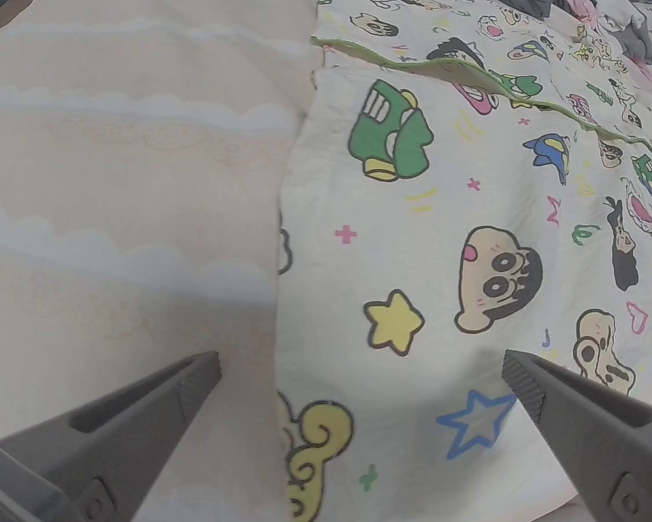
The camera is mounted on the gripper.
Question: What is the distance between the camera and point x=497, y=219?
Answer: approx. 12.1 centimetres

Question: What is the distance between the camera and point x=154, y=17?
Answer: approx. 15.5 centimetres

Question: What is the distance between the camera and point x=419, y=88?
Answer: approx. 12.8 centimetres

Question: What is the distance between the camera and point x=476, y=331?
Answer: approx. 11.0 centimetres

